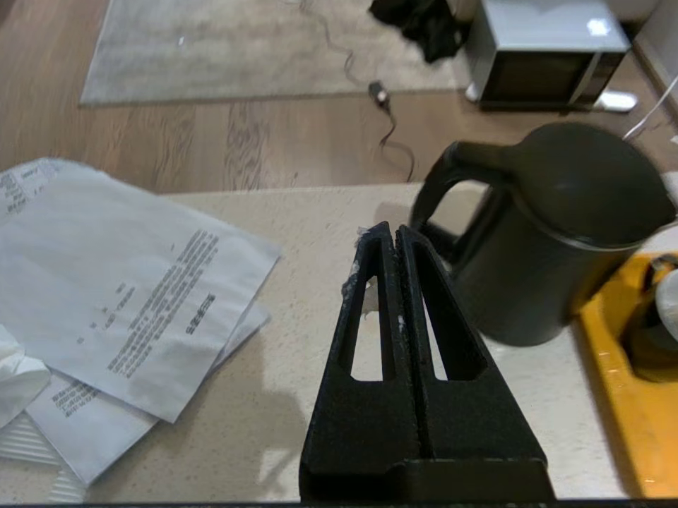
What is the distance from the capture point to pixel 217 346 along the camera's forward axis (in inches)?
17.54

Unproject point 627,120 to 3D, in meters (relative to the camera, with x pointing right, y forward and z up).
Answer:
(1.122, 1.731, 0.522)

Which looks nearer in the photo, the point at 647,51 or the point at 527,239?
the point at 527,239

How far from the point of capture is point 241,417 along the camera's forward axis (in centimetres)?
41.8

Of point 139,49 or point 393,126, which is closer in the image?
point 393,126

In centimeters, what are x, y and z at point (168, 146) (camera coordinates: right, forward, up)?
(-63.3, 169.4, 40.0)

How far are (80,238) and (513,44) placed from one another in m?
1.54

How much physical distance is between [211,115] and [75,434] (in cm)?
156.6

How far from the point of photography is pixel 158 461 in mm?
399

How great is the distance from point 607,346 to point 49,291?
1.859 ft

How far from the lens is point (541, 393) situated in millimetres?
431

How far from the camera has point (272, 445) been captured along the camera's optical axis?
0.41 m

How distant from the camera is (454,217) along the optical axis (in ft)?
1.74

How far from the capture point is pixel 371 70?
1913 millimetres

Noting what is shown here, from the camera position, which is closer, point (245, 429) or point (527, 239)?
point (527, 239)

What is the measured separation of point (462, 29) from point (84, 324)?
1.94 meters

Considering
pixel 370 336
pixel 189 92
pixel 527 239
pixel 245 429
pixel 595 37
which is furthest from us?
pixel 189 92

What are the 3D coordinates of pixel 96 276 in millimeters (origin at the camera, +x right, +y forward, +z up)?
(-259, 488, -23)

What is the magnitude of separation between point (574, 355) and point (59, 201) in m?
0.60

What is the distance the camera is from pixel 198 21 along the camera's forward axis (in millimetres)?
2057

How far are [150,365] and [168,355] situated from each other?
0.060 ft

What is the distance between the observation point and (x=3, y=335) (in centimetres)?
43.9

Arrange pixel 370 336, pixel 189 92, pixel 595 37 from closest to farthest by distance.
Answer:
1. pixel 370 336
2. pixel 595 37
3. pixel 189 92
